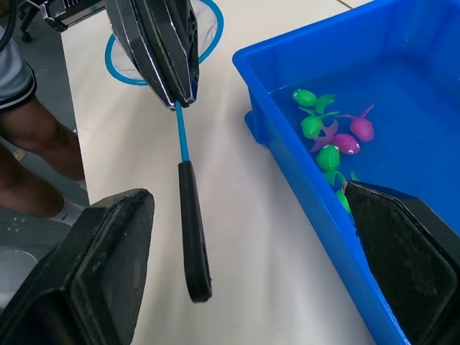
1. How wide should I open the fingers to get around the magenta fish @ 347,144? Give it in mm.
Looks like 21 millimeters.
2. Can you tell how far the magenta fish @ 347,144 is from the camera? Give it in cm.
I'd say 22.8 centimeters.
